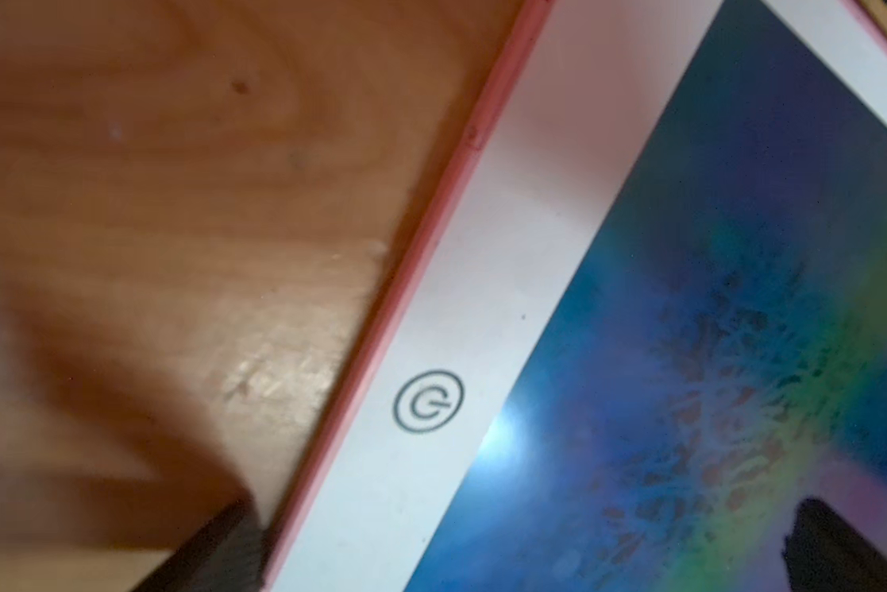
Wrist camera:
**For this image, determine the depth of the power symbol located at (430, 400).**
Approximately 0.095 meters

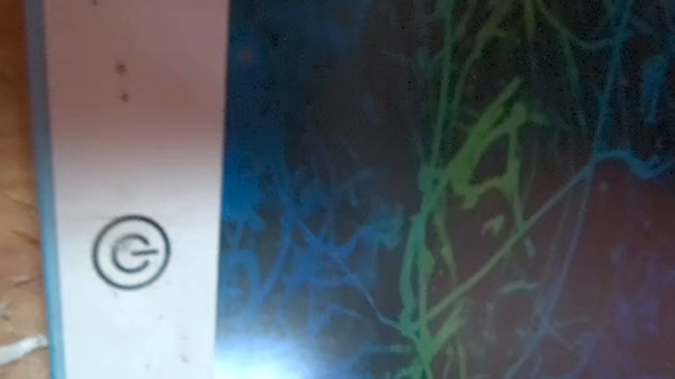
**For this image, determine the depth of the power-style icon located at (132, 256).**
Approximately 0.105 meters

